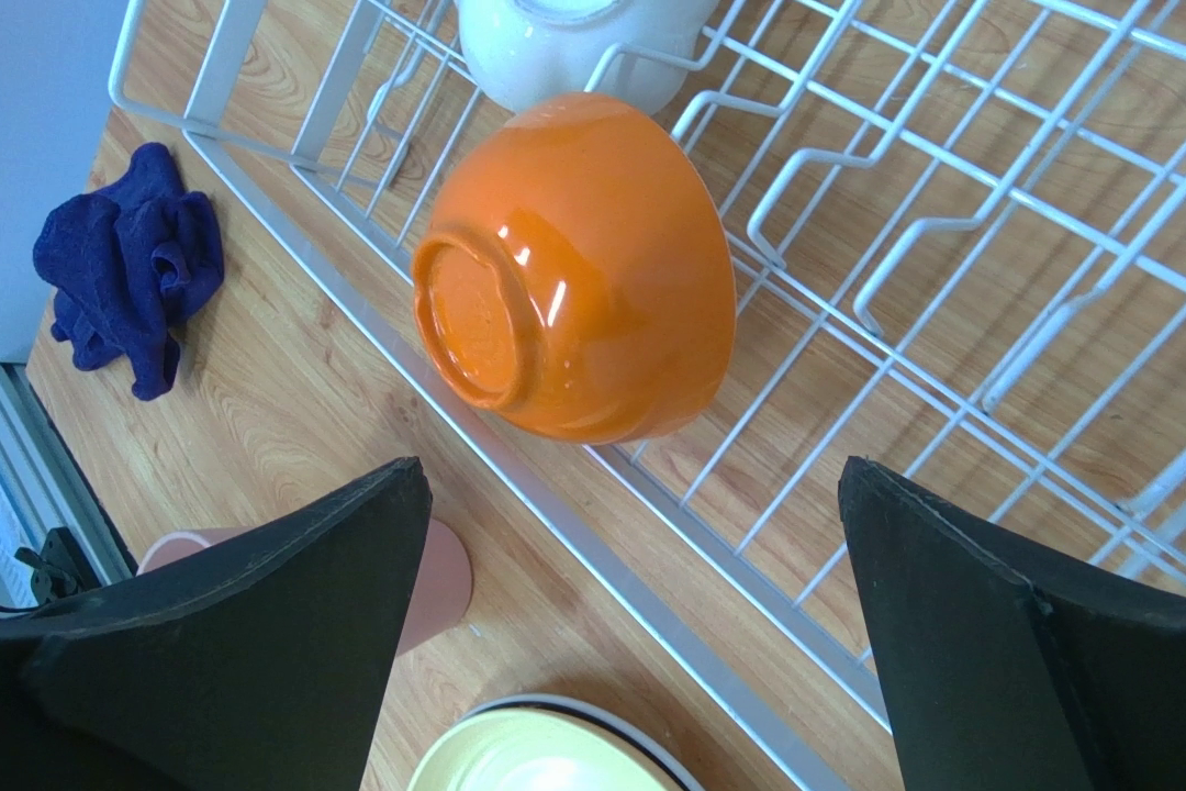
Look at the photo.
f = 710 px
From the camera's viewpoint, the farther of the orange bowl @ (572, 259) and the cream-yellow plate @ (514, 748) is the cream-yellow plate.
A gripper closing on the orange bowl @ (572, 259) needs an opening of about 3.9 inches.
The distance of the cream-yellow plate @ (514, 748) from the orange bowl @ (572, 259) is about 9.9 inches.
